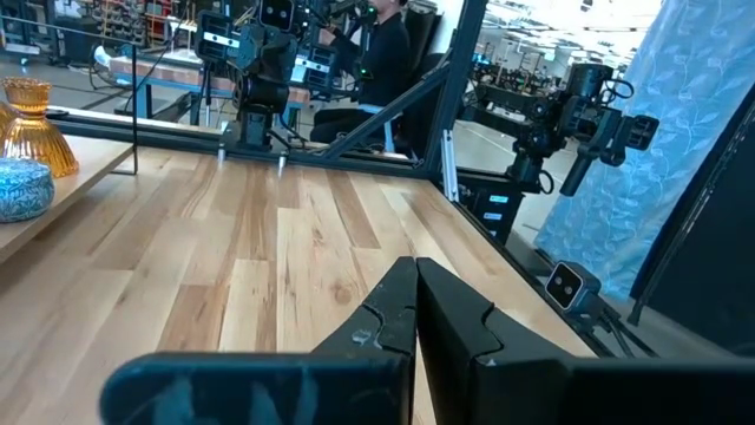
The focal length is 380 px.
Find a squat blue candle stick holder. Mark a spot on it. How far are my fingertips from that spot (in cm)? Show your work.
Where the fingertips would meet: at (415, 282), depth ≈ 11.0 cm
Squat blue candle stick holder: at (27, 188), depth ≈ 32.7 cm
Ahead = object depth - fingertip depth = 32.7 - 11.0 = 21.7 cm
Right of the fingertips ≈ -31.5 cm
Down from the fingertips ≈ -4.3 cm
Total distance = sqrt(ahead^2 + right^2 + down^2) = sqrt(21.7^2 + (-31.5)^2 + (-4.3)^2) = 38.5 cm
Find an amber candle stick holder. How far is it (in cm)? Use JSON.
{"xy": [35, 142], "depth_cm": 38.9}
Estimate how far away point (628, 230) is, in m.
2.103
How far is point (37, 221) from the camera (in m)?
0.329
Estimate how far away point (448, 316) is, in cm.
7.1
